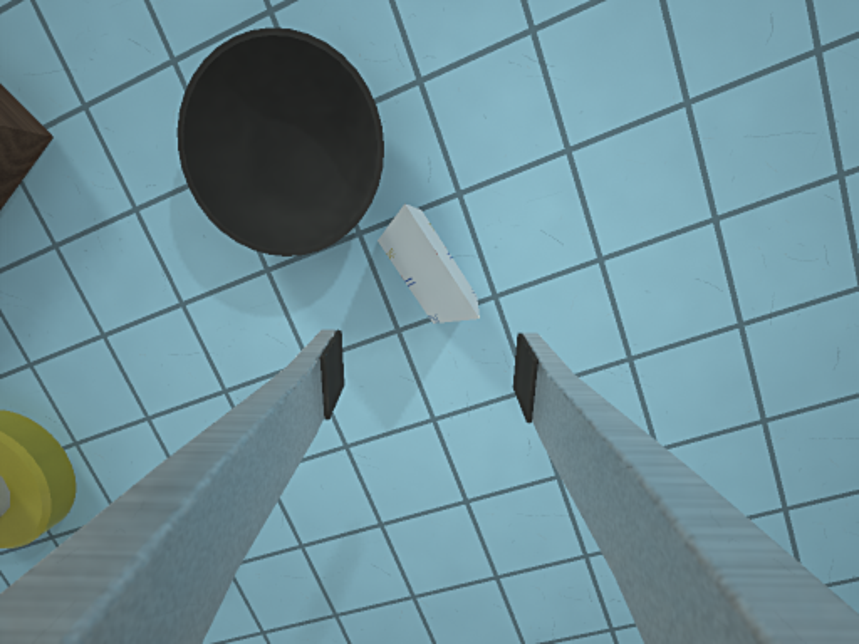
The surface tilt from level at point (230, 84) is 53°.
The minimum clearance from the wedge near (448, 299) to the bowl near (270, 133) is 0.5 in.
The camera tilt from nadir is 14°.
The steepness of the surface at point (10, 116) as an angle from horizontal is 90°.
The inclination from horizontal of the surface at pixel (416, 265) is 64°.
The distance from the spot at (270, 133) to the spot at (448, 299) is 5.0 in.
